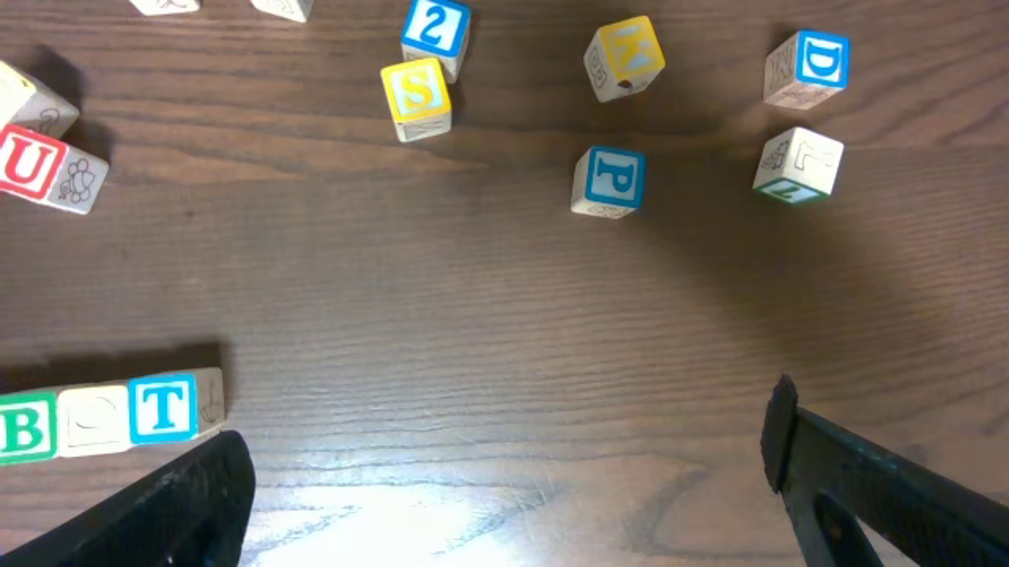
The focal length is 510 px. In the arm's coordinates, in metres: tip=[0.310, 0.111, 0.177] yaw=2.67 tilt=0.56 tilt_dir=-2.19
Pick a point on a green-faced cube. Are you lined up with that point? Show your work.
Green-faced cube: at (800, 159)
Where the gripper would land: (469, 387)
Error right in the picture ≈ 0.176 m
Error up in the picture ≈ 0.124 m
Picture right, in the arm's axes = (cos(yaw), sin(yaw)) = (cos(2.67), sin(2.67)) = (-0.891, 0.454)
Picture up, in the arm's axes = (-sin(yaw), cos(yaw)) = (-0.454, -0.891)
Move = error right × picture right + error up × picture up = 0.176 × (-0.891, 0.454) + 0.124 × (-0.454, -0.891) = (-0.213, -0.031) m
Goal = tip + move = (0.310, 0.111) + (-0.213, -0.031) = (0.097, 0.080) m
Length of the move = √((-0.213)² + (-0.031)²) = 0.215 m
Lined up (within 0.02 m)? 0.215 ≥ 0.02, so no
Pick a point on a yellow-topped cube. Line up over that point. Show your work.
Yellow-topped cube: at (412, 79)
Where the gripper would land: (469, 387)
Error right in the picture ≈ -0.032 m
Error up in the picture ≈ 0.155 m
Picture right, in the arm's axes = (cos(yaw), sin(yaw)) = (cos(2.67), sin(2.67)) = (-0.891, 0.454)
Picture up, in the arm's axes = (-sin(yaw), cos(yaw)) = (-0.454, -0.891)
Move = error right × picture right + error up × picture up = -0.032 × (-0.891, 0.454) + 0.155 × (-0.454, -0.891) = (-0.042, -0.153) m
Goal = tip + move = (0.310, 0.111) + (-0.042, -0.153) = (0.268, -0.042) m
Length of the move = √((-0.042)² + (-0.153)²) = 0.159 m
Lined up before moving (within 0.02 m)? 0.159 ≥ 0.02, so no
